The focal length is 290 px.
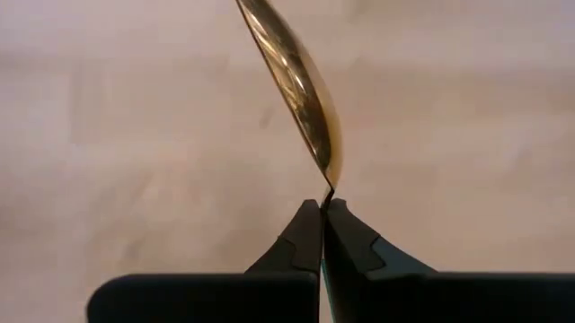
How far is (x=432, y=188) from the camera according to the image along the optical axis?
0.678 feet

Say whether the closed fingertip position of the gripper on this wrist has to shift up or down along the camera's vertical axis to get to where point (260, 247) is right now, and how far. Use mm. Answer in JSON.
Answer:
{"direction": "down", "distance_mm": 30}

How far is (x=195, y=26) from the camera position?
0.650 feet

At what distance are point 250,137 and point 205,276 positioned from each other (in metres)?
0.156

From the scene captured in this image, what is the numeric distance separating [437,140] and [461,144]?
2.1cm

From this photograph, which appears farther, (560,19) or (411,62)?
(560,19)

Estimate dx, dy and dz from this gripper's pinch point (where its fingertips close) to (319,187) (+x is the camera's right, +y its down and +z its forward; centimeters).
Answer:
(0.9, -0.4, 7.8)

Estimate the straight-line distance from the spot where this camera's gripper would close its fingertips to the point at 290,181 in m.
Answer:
0.076

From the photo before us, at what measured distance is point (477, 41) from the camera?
0.255 m

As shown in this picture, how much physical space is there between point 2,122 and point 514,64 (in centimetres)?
37.8

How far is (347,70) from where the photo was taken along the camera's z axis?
217 millimetres

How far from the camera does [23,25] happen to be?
0.173 metres

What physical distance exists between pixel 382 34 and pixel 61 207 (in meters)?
0.247

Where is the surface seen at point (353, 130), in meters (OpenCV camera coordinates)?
(0.045, -0.024, 0.204)

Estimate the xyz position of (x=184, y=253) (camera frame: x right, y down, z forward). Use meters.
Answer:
(-0.058, 0.050, 0.161)

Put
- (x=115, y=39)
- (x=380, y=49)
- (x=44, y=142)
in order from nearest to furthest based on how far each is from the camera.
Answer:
(x=44, y=142) < (x=115, y=39) < (x=380, y=49)

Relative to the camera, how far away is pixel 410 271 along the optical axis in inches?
2.23

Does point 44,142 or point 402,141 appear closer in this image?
point 44,142

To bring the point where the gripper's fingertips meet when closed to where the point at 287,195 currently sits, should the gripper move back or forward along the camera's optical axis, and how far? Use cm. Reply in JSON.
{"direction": "forward", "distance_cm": 7.3}

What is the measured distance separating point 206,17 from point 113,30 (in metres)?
0.060

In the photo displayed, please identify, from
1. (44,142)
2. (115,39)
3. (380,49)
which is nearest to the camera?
(44,142)

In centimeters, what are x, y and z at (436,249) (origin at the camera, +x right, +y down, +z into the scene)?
(9.9, 5.8, 19.5)

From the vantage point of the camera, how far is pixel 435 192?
20.6 centimetres

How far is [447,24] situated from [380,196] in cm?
17.3

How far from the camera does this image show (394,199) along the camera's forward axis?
198 millimetres

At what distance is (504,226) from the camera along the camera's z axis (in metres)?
0.212
